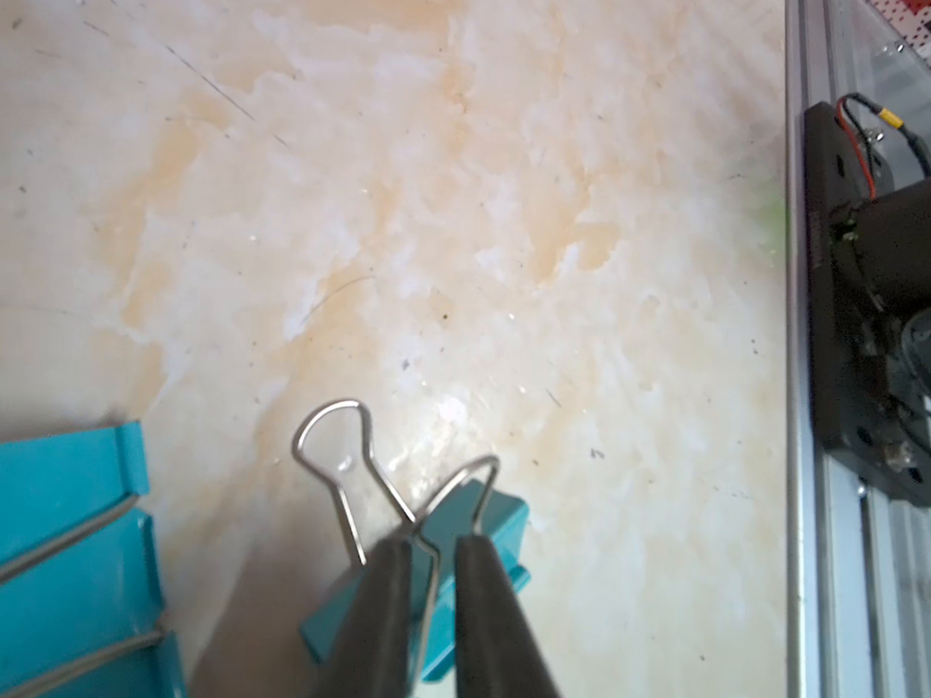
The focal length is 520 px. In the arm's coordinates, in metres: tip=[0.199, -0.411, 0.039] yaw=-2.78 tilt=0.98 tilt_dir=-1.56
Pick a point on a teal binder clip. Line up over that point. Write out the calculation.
Teal binder clip: pixel (504, 520)
Where the gripper would land: (371, 560)
Error right in the picture ≈ 0.024 m
Error up in the picture ≈ 0.007 m
Picture right, in the arm's axes = (cos(yaw), sin(yaw)) = (cos(-2.78), sin(-2.78)) = (-0.935, -0.354)
Picture up, in the arm's axes = (-sin(yaw), cos(yaw)) = (0.354, -0.935)
Move = error right × picture right + error up × picture up = 0.024 × (-0.935, -0.354) + 0.007 × (0.354, -0.935) = (-0.020, -0.015) m
Target = tip + move = (0.199, -0.411) + (-0.020, -0.015) = (0.179, -0.426) m
Length of the move = √((-0.020)² + (-0.015)²) = 0.025 m
Lined up before moving (within 0.02 m)? 0.025 ≥ 0.02, so no
